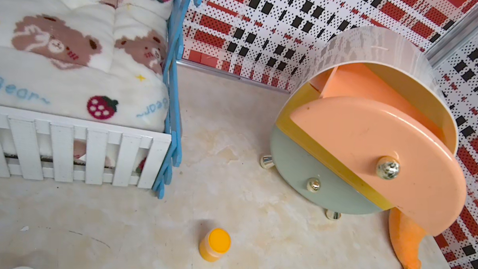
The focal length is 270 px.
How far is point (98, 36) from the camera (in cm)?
33.6
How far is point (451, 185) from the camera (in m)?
0.27
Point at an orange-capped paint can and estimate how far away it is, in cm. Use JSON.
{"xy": [216, 243], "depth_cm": 33.8}
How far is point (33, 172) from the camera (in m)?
0.30
